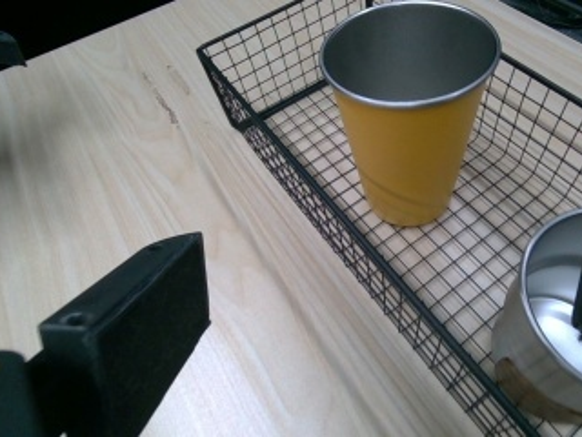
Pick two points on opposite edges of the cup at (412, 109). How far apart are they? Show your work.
Physical size: about 7.3 cm
Endpoints: (327, 80), (470, 130)
Size in the image = sqrt((470 - 327)^2 + (130 - 80)^2) = 151 px
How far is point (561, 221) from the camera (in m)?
0.161
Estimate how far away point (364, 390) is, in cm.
21.4
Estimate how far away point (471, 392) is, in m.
0.196
